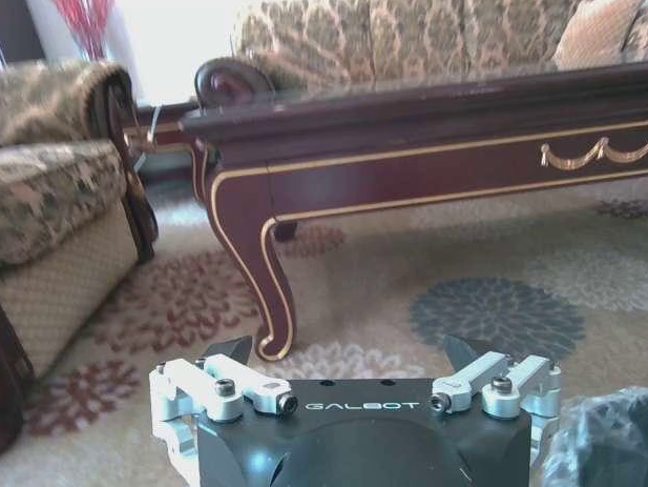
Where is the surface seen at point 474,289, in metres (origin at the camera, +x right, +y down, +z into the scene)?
(0.384, 0.119, 1.051)

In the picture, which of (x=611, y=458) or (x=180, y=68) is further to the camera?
(x=180, y=68)

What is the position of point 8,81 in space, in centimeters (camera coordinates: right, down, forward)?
(-92.0, -47.2, 121.2)

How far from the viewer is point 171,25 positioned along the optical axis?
8.027ft

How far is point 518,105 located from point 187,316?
2.953 feet

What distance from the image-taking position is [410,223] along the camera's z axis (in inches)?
60.57

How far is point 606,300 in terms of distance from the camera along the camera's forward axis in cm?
93.7

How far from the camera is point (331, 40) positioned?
223.5 centimetres

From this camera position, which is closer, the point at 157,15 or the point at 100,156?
the point at 100,156

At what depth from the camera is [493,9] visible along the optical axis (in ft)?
7.333

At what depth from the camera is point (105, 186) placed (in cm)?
106.2

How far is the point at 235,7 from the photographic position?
222.2cm

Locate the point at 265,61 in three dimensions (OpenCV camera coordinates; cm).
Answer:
(-25.5, -78.9, 180.2)

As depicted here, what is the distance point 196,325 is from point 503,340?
2.353 ft

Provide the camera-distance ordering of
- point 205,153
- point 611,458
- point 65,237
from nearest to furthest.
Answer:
point 611,458 → point 65,237 → point 205,153

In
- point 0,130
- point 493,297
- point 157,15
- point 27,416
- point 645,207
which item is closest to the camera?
point 27,416

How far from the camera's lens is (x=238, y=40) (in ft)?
7.357

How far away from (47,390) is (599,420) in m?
0.980

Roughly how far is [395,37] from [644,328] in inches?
76.91

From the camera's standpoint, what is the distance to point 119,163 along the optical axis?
1150mm

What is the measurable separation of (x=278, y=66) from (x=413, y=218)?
35.11 inches

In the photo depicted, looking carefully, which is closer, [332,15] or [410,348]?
[410,348]

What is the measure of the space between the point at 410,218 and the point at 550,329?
79.7cm
